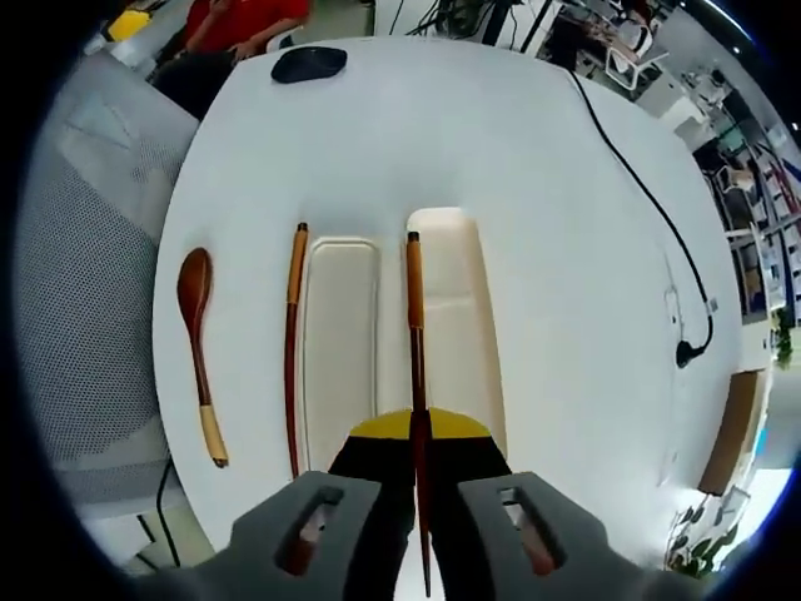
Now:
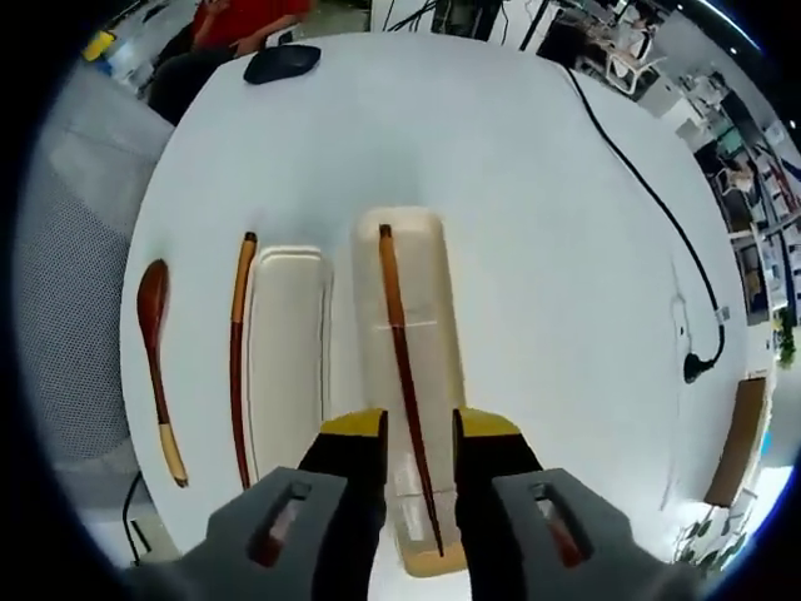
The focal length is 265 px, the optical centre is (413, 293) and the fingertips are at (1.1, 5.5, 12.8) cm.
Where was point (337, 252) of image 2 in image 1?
[386, 243]
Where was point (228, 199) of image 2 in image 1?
[270, 191]
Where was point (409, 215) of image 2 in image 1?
[445, 216]
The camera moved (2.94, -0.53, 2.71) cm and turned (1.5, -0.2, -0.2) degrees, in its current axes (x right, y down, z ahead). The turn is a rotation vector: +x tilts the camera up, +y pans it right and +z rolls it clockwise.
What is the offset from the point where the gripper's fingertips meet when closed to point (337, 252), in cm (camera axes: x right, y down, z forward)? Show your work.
In image 1: (386, 243)
Lens distortion: small
With the camera's turn undone = (386, 243) rotated by (-1.5, 0.2, 0.2) degrees = (387, 250)
Parallax in x = 387 - 337 = 50 px
Pixels from centre = 387 - 413 = -26 px
Depth = (focal length * move right - pixels from centre * move ahead) / parallax = (265 * 2.94 - (-26) * 2.71) / 50 = (779.1 - (-70.46)) / 50 = 849.56 / 50 = 17.0 cm
Right of the camera ≈ -5.0 cm
Down from the camera ≈ -2.8 cm
Offset = (right, down, depth) - fingertips = (-5.0, -2.8, 17.0) - (1.1, 5.5, 12.8) = (-6.1, -8.3, 4.2) cm
Between the fingers? no
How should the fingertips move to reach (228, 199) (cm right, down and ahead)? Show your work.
In image 1: (270, 191)
Lens distortion: too large to triangulate
Depth ≈ 16.5 cm
Right of the camera ≈ -14.8 cm
Down from the camera ≈ -7.6 cm
Offset = (right, down, depth) - fingertips = (-14.8, -7.6, 16.5) - (1.1, 5.5, 12.8) = (-15.9, -13.1, 3.7) cm
Between the fingers? no
